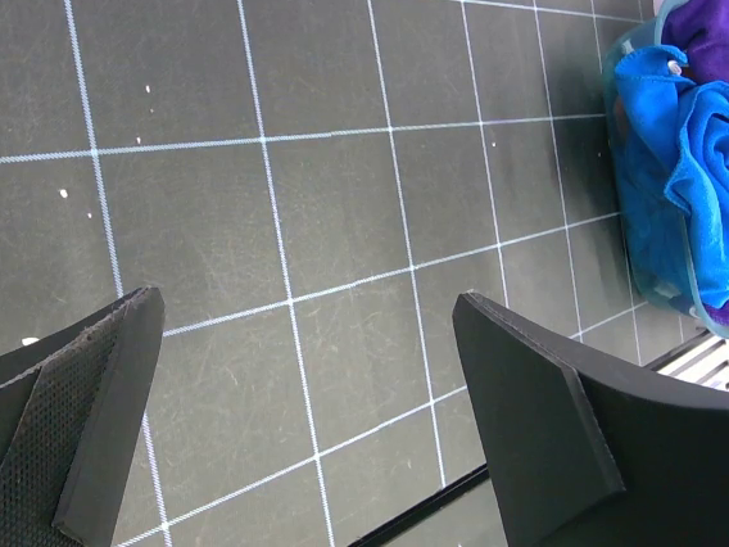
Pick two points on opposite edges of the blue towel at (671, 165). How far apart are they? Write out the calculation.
Real span ≈ 22.9 cm
Edges: (671, 46), (671, 283)
Span in the image = 283 − 46 = 237 px
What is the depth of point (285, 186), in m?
0.339
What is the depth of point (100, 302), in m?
0.276
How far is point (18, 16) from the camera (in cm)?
26.1
